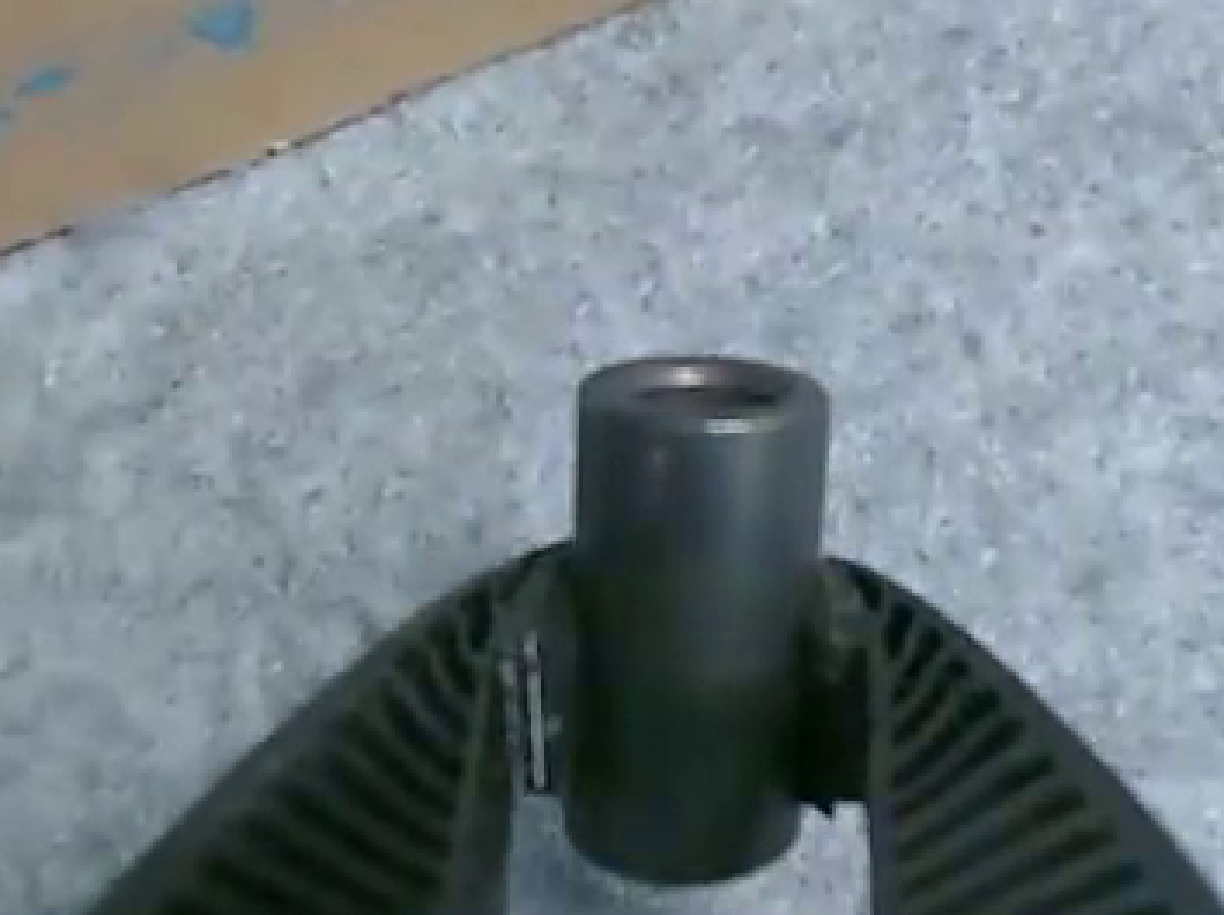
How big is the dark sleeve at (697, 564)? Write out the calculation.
Actual size: about 4.1 cm
Endpoints: (687, 882), (705, 359)
Size in the image = sqrt((705 - 687)^2 + (882 - 359)^2) = 523 px
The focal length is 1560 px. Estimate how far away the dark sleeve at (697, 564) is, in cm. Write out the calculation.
Distance = focal length * actual size / size in the image = 1560 * 4.1 / 523 = 12.2 cm
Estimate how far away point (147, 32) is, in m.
0.187
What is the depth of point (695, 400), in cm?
12.3
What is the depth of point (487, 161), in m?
0.203
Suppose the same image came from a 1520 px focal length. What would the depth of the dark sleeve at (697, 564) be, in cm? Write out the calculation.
Distance = focal length * actual size / size in the image = 1520 * 4.1 / 523 = 11.9 cm
